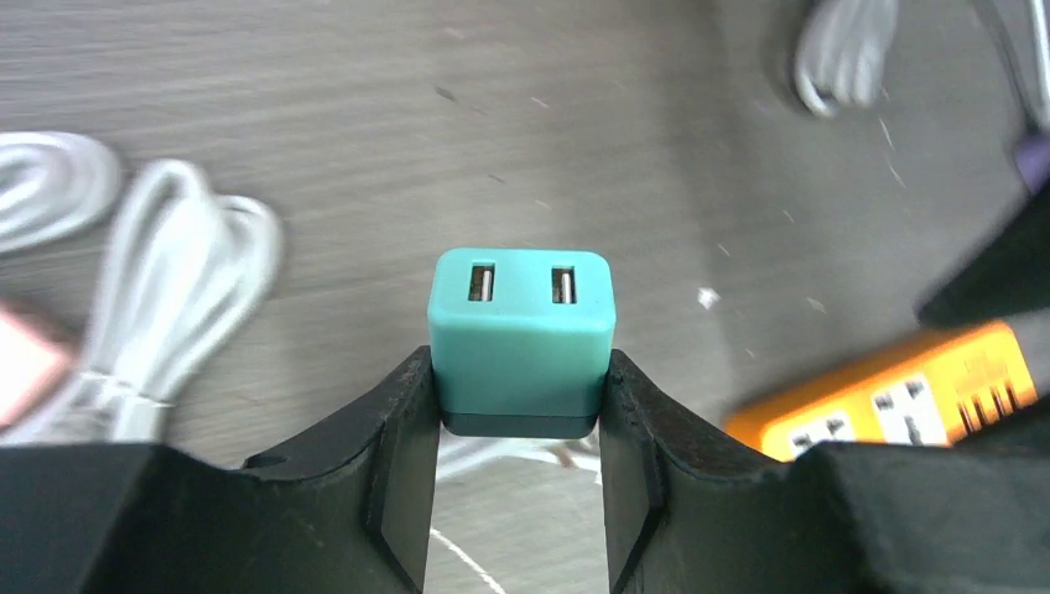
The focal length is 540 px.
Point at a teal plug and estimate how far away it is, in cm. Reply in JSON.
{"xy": [523, 306], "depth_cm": 11.4}
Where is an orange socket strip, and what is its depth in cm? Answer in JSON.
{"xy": [942, 384], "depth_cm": 26.2}
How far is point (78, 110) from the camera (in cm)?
22.8
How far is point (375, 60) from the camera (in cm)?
25.6
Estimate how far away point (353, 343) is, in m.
0.24
